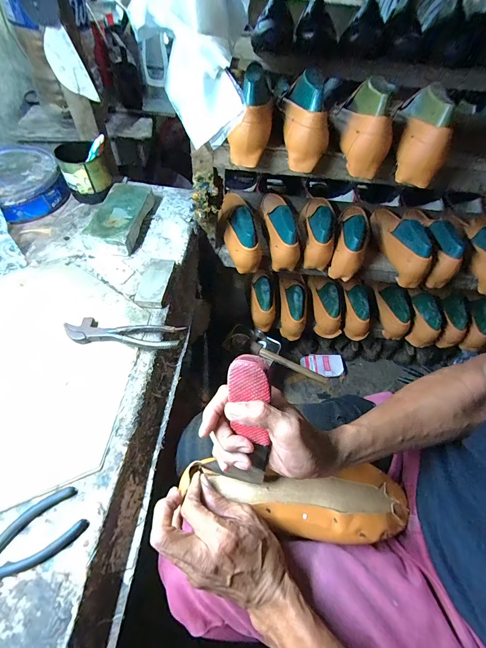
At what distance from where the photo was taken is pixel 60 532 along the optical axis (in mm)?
332

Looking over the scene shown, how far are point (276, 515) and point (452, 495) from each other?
0.642ft

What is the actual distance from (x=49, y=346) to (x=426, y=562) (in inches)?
23.24

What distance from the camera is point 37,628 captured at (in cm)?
28.9

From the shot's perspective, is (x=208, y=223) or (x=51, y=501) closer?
(x=51, y=501)

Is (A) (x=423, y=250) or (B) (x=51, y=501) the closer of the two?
(B) (x=51, y=501)

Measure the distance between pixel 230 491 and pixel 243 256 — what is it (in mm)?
474

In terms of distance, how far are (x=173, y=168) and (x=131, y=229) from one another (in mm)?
770

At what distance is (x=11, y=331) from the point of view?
1.568 feet

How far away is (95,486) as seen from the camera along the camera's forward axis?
0.360 metres

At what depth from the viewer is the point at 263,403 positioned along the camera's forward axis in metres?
0.275

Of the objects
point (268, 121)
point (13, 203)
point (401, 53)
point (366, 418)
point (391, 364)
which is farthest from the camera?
point (391, 364)

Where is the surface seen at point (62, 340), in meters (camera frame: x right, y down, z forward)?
(-0.289, 0.027, 0.469)

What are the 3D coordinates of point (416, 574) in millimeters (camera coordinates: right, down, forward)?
(208, 302, 351)

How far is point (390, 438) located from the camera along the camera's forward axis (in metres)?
0.325

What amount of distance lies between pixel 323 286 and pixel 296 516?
67.7cm

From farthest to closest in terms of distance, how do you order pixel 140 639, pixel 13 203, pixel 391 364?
pixel 391 364, pixel 140 639, pixel 13 203

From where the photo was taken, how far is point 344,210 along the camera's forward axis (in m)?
0.838

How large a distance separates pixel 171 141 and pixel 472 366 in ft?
4.007

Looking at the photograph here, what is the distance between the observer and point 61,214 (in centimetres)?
64.7

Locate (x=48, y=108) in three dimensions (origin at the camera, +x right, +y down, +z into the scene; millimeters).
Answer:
(-549, -609, 826)

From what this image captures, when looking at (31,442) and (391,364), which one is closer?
(31,442)

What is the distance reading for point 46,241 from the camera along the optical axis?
60.0 cm
